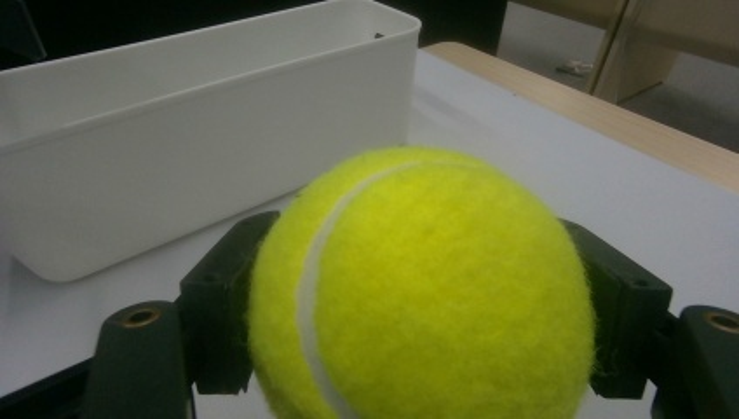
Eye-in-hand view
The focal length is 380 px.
How much distance separates the camera from point (589, 281)?
7.7 centimeters.
i need the depth for point (91, 199)
Roughly 19.7 centimeters.
Distance, point (140, 231) to point (589, 281)?
About 23.2 centimeters.
Please tell me the depth of point (440, 142) as seen from the camera.
31.9 centimeters from the camera.
How far is point (607, 182) from where the picture was taken?
Roughly 27.6 centimeters.
How far does the camera sit from point (140, 231)?
That's 22.3 centimeters.
Depth of point (626, 142) from the viewer?
34.7 centimeters.
